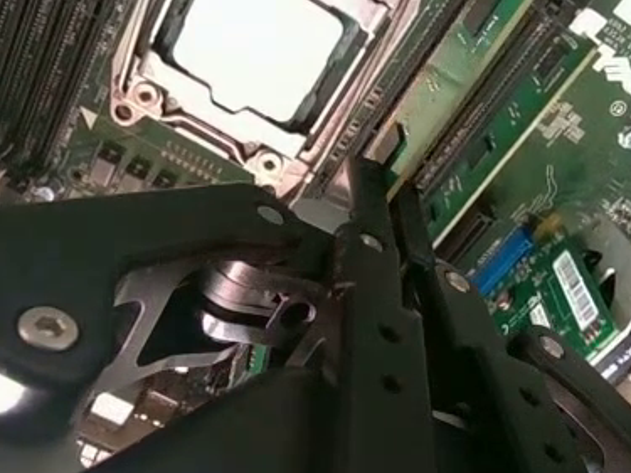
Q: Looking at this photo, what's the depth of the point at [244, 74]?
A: About 21.0 centimetres
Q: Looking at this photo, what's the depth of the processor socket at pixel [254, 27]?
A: About 20.2 centimetres
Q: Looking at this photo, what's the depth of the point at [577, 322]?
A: About 18.7 centimetres
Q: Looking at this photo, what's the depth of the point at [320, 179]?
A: About 23.4 centimetres
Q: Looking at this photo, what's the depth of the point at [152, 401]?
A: About 27.5 centimetres
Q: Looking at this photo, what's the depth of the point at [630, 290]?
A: About 17.9 centimetres
